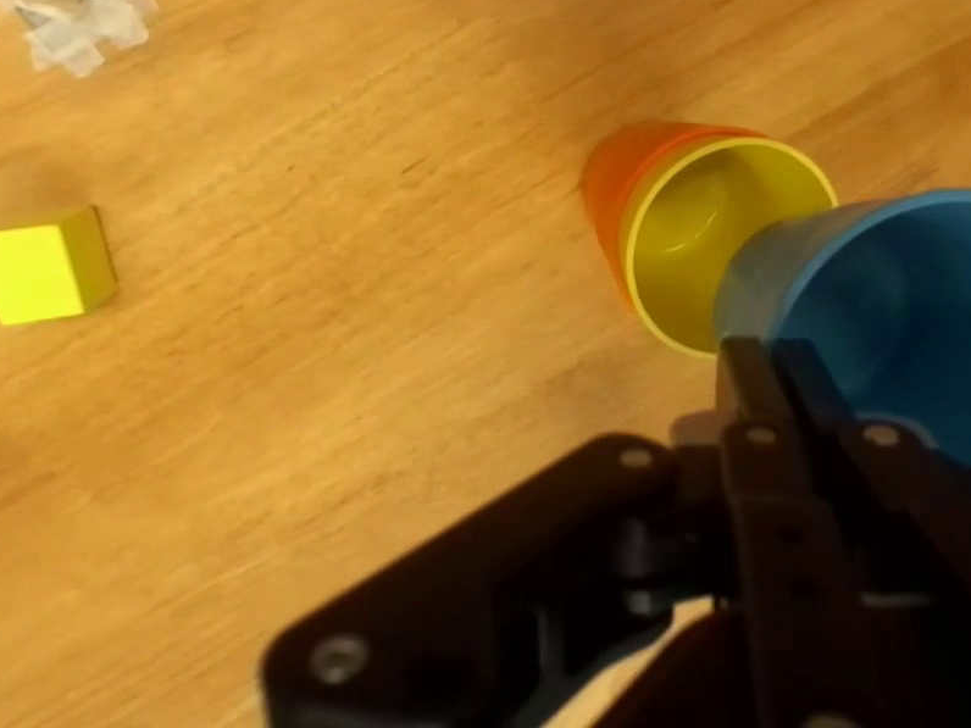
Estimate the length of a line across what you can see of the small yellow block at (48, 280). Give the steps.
Physical size ≈ 3.6 cm
Endpoints: (34, 221), (58, 318)
Size in the image = √((58 - 34)² + (318 - 221)²) = 100 px
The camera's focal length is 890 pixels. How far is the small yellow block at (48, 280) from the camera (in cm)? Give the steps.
Distance from the camera = focal length × physical size / size in the image = 890 × 3.6 / 100 = 32.0 cm
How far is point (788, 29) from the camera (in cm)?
38.8
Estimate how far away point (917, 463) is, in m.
0.12
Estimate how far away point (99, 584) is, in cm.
39.6
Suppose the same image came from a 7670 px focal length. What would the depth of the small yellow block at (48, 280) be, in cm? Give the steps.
Distance from the camera = focal length × physical size / size in the image = 7670 × 3.6 / 100 = 276.1 cm
